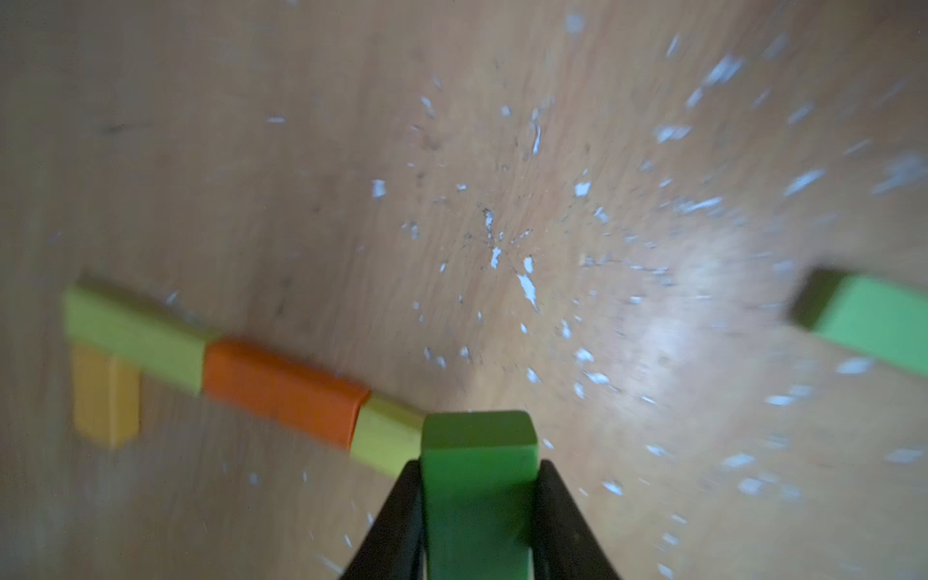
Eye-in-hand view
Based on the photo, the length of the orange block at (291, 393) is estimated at 8.4 cm.
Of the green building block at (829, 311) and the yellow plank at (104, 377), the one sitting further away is the yellow plank.
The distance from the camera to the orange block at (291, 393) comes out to 16.2 cm.
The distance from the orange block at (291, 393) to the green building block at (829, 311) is 23.4 cm.
